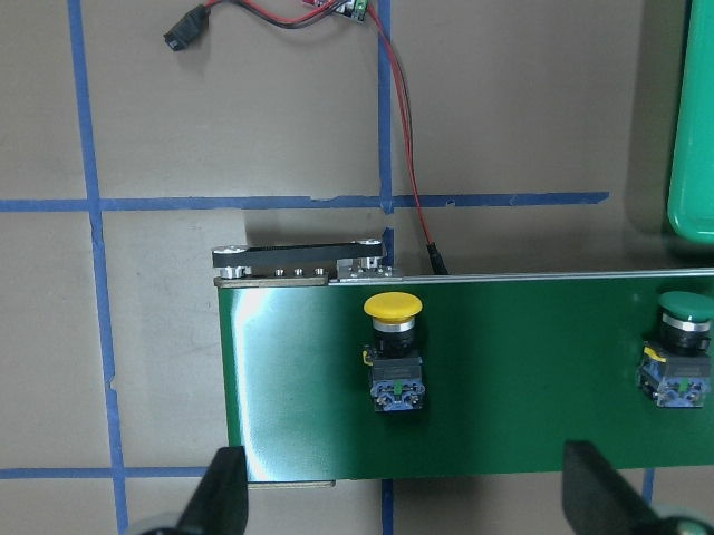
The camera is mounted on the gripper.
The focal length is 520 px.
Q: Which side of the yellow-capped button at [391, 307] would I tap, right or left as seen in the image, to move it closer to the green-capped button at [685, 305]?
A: left
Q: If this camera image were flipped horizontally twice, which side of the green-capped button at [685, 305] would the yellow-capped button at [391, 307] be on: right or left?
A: left
